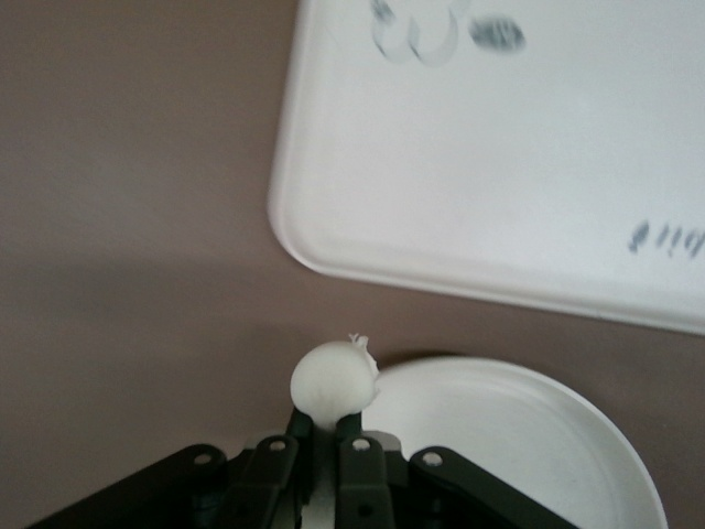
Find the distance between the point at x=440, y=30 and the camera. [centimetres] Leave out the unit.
22.4

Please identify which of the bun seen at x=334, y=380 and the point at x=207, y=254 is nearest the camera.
bun seen at x=334, y=380

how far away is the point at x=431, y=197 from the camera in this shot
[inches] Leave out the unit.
8.9

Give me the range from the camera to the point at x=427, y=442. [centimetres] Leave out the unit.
22.5

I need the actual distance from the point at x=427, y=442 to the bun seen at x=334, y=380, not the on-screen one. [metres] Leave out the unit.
0.118

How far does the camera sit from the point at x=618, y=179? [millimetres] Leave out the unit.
220

